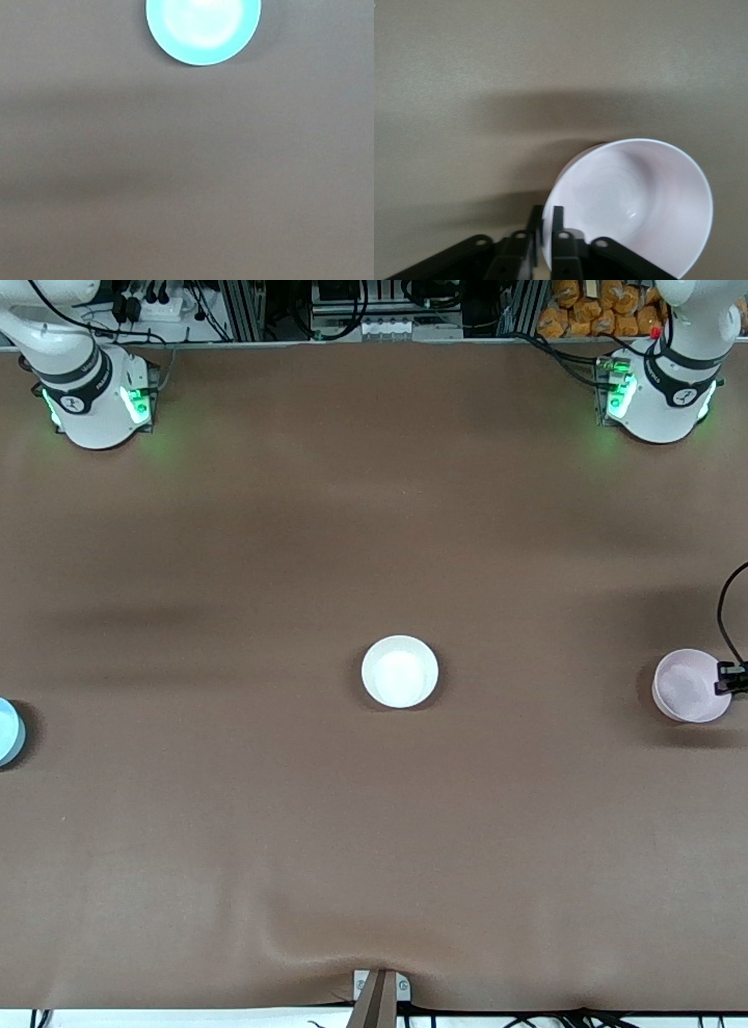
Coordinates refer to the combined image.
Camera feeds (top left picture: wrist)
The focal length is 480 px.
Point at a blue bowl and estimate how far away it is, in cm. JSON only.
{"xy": [204, 5], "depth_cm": 53.6}
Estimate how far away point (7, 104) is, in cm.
58.5
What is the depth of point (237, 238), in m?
0.61
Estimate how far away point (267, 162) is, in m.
0.58
